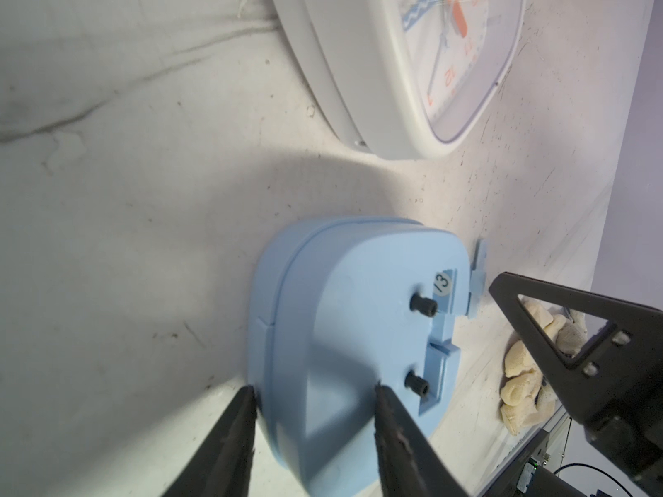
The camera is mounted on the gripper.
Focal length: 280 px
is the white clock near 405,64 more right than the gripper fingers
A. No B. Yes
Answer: B
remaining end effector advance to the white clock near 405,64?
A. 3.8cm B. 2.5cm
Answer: B
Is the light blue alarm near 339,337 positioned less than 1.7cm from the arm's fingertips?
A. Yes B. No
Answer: B
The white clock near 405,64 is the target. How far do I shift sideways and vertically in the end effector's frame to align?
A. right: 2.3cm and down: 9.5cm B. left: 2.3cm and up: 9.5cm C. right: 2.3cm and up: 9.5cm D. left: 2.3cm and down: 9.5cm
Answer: C
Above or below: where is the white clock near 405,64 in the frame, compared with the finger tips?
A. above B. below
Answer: A
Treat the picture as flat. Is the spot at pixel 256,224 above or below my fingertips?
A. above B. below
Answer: A
